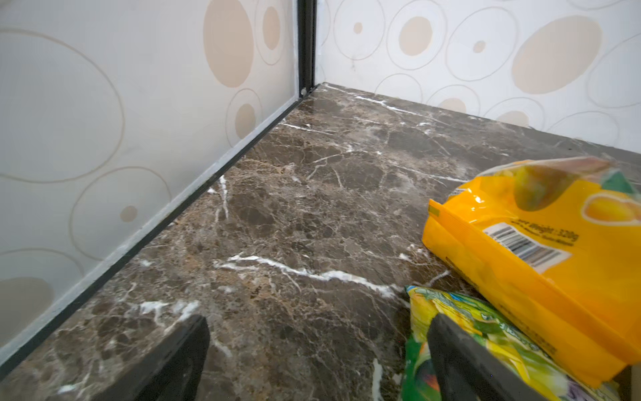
1. Horizontal alignment with the yellow-orange gummy bag at (535, 230) requires moving which way, left or right?
Right.
2. Is the yellow-orange gummy bag at (535, 230) beyond where the jaws end up after a 4 centimeters advance along their pointing direction? Yes or no?
Yes.
